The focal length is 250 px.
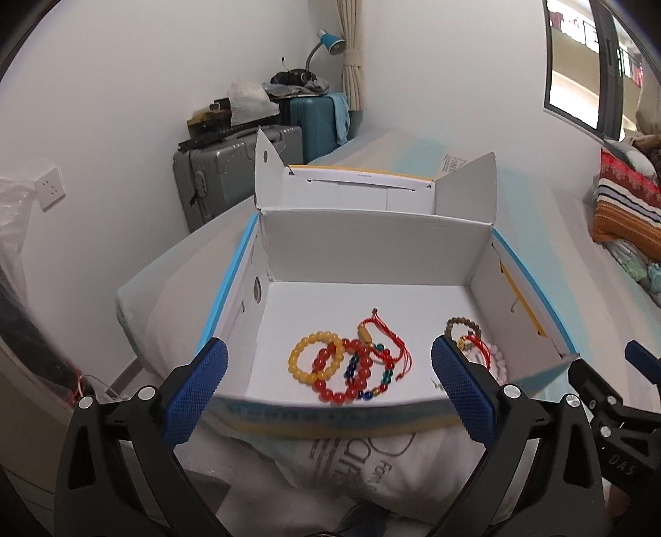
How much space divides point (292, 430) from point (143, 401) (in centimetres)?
17.1

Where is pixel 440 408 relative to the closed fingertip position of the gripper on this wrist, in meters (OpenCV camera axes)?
(0.085, 0.069, 0.028)

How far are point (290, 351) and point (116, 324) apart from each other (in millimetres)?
827

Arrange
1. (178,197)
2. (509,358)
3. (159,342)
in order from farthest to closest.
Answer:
1. (178,197)
2. (159,342)
3. (509,358)

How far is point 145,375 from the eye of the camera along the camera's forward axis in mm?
764

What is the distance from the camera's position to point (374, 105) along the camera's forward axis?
3.724ft

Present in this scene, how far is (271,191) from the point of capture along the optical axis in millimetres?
403

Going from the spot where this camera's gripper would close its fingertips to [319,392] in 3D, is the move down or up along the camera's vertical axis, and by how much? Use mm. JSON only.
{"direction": "down", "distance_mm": 95}

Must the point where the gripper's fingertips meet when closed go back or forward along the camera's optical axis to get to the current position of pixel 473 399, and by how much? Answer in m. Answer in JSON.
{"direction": "back", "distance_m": 0.063}

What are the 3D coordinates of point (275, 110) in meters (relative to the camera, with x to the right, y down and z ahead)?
(-0.192, -0.582, 0.773)

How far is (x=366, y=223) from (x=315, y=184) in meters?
0.25

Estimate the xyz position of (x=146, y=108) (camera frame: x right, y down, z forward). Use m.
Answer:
(-0.581, -0.522, 0.522)

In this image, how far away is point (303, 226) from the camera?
0.32 metres

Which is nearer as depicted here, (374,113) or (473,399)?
(473,399)

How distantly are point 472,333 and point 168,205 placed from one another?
3.126 feet

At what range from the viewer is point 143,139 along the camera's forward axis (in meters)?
0.57

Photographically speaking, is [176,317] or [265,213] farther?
[176,317]

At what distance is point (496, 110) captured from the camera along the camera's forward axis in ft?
2.80

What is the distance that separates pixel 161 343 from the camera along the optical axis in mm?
313

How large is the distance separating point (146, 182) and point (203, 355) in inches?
33.61

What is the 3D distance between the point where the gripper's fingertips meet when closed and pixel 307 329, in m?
0.19

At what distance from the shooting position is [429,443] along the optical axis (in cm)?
21.0

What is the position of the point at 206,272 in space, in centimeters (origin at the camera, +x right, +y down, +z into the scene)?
(-21.0, 0.1, 40.2)

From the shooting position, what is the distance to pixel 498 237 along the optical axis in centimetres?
30.1

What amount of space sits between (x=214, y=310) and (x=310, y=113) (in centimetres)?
94.9

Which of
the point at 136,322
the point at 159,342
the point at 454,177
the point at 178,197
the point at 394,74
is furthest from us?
the point at 394,74

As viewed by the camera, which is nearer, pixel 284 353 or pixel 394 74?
pixel 284 353
